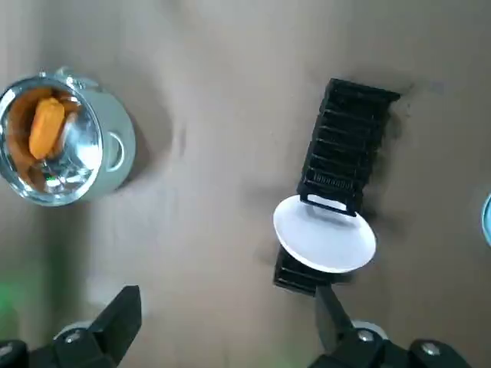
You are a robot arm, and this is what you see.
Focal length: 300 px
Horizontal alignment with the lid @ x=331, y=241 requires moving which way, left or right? right
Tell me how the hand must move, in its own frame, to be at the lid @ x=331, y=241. 16.0 cm to the right; 9.0 cm down; 36.8 cm forward
